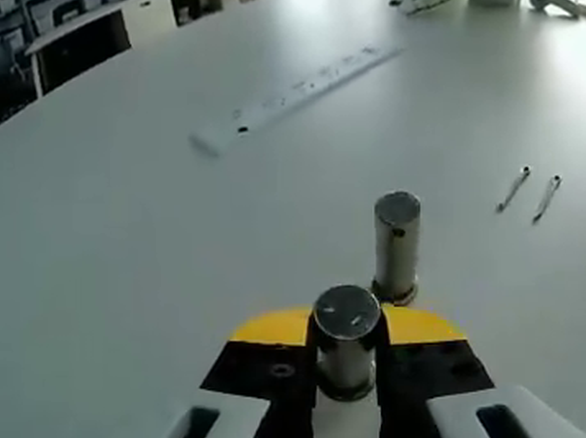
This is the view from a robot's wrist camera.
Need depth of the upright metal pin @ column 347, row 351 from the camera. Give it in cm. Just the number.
10
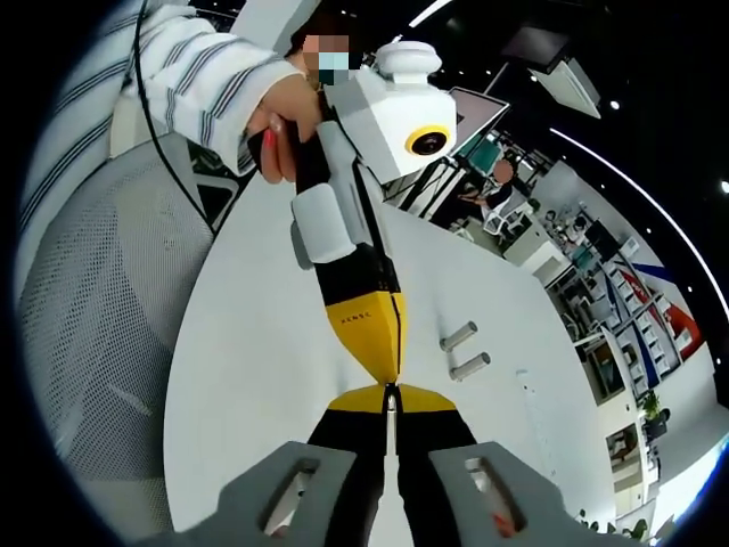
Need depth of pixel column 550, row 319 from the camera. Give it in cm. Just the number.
75
